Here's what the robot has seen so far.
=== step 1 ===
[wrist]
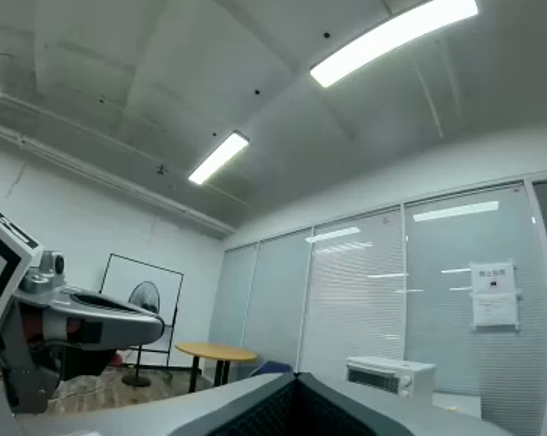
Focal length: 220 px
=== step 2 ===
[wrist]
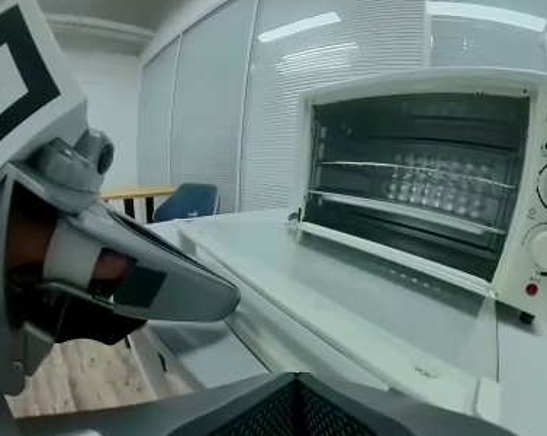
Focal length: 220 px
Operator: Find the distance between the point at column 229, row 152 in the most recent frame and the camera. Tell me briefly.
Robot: Roughly 1.58 m.
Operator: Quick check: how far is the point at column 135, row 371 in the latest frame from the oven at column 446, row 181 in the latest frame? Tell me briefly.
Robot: That's roughly 1.36 m.
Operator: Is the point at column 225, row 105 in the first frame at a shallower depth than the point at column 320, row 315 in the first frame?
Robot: no
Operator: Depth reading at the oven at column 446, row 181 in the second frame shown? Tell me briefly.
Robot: Its depth is about 0.38 m.
